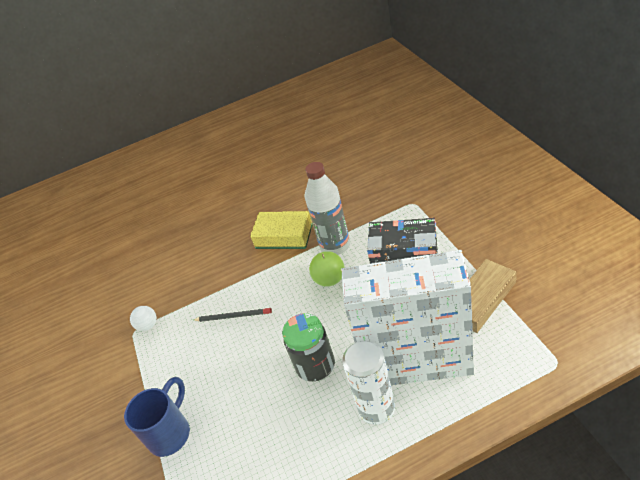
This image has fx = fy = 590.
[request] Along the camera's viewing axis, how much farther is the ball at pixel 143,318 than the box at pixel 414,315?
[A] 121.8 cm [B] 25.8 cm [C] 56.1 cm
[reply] B
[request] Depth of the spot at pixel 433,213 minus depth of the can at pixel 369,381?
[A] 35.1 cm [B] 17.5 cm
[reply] A
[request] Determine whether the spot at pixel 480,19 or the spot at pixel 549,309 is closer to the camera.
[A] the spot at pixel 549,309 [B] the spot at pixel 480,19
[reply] A
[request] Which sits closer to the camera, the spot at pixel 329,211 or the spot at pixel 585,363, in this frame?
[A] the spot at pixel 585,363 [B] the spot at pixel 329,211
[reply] A
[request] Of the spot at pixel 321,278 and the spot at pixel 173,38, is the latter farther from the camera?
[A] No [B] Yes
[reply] B
